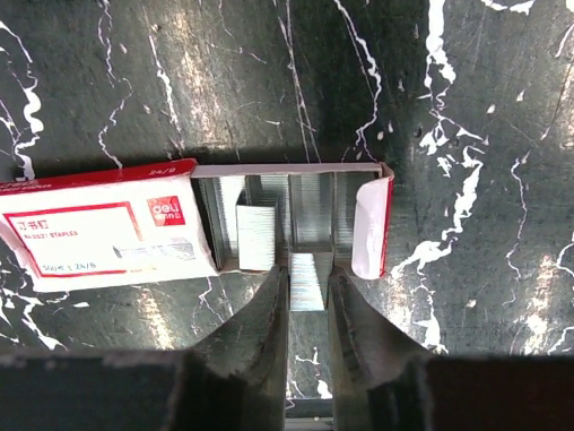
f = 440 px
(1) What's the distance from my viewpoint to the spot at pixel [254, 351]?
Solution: ~8.1 centimeters
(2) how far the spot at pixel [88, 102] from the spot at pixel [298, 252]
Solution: ~7.9 centimeters
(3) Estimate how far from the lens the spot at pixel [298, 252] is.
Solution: ~15.0 centimeters
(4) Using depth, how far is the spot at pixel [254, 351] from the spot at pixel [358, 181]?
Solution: ~7.1 centimeters
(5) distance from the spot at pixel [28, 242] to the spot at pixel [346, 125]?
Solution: ~10.9 centimeters
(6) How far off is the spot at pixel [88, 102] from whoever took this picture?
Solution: ~13.5 centimeters
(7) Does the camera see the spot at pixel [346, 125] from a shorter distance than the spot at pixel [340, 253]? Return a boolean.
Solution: true
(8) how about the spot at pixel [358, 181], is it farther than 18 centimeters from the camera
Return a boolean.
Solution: false
